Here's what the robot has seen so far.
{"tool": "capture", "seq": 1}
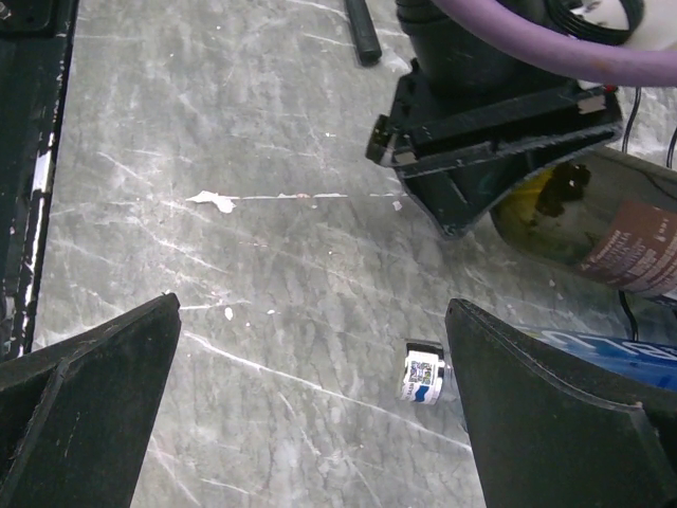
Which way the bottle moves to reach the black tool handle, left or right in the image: left.
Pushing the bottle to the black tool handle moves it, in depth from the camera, farther
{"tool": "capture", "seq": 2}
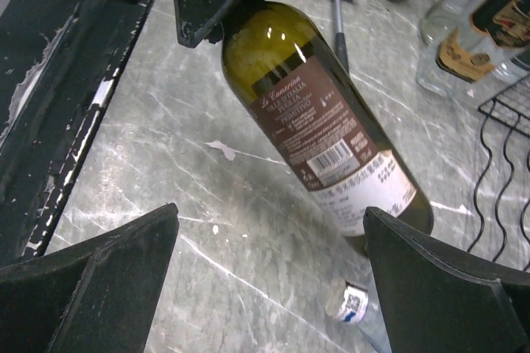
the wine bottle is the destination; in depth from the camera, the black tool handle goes closer
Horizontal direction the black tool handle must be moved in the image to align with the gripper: left.
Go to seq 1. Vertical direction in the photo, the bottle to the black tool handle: up.
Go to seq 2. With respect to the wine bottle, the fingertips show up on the left side of the frame.
